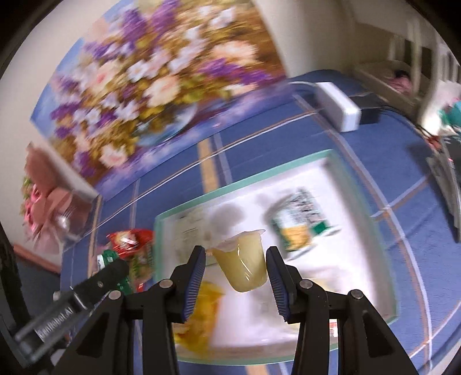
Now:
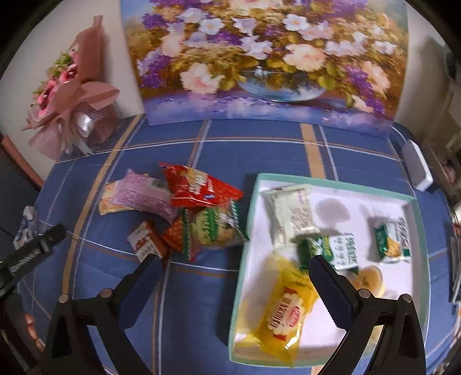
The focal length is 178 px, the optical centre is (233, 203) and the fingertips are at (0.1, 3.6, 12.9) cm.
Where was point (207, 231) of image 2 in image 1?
[134, 272]
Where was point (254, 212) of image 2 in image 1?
[160, 247]
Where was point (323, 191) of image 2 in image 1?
[214, 203]
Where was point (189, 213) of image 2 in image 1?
[130, 261]
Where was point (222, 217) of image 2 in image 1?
[139, 259]
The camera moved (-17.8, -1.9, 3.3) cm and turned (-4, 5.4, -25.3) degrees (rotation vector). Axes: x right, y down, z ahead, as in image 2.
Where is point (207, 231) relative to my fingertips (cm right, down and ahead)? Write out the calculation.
Match in image 1: (134, 272)
Lens distortion: too large to triangulate
Depth by eye ≈ 19.5 cm
Right of the camera = (x - centre x) * depth / focal length = (207 - 233) * 19.5 / 178 = -2.8 cm
Down from the camera = (y - centre y) * depth / focal length = (231 - 203) * 19.5 / 178 = 3.1 cm
From the fingertips = (right, down, depth) - fingertips = (-2.8, 3.1, 19.5) - (0.1, 3.6, 12.9) = (-2.9, -0.5, 6.6) cm
Would the fingertips close on that exact spot? no
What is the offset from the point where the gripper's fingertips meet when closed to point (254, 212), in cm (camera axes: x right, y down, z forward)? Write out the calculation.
Match in image 1: (160, 247)
Lens distortion: small
Corrected for the turn = (160, 247) rotated by (4, -5.4, 25.3) degrees = (131, 196)
Shift in x = 131 - 254 = -123 px
Pixels from centre = 131 - 233 = -102 px
Depth = (focal length * move right - pixels from centre * move ahead) / shift = (178 * (-17.8) - (-102) * 3.3) / (-123) = (-3168.4 - (-336.6)) / (-123) = -2831.8 / (-123) = 23.0 cm
Right of the camera = (x - centre x) * depth / focal length = (254 - 233) * 23.0 / 178 = 2.7 cm
Down from the camera = (y - centre y) * depth / focal length = (212 - 203) * 23.0 / 178 = 1.2 cm
From the fingertips = (right, down, depth) - fingertips = (2.7, 1.2, 23.0) - (0.1, 3.6, 12.9) = (2.6, -2.4, 10.1) cm
Would the fingertips close on that exact spot? no
